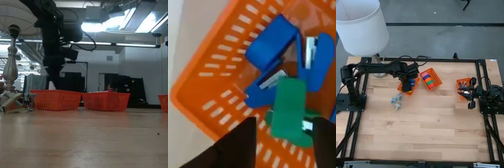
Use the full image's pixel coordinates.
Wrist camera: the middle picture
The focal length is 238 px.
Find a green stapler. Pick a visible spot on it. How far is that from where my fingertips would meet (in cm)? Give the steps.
Where the fingertips would meet: pixel (283, 127), depth ≈ 11.0 cm
Green stapler: pixel (287, 110), depth ≈ 14.3 cm
Forward = object depth − fingertip depth = 14.3 − 11.0 = 3.3 cm
Right of the fingertips ≈ 0.6 cm
Down from the fingertips ≈ -0.4 cm
Distance = √(forward² + right² + down²) = √(3.3² + 0.6² + (-0.4)²) = 3.4 cm
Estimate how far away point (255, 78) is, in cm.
18.4
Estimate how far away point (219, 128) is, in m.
0.146
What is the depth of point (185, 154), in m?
0.213
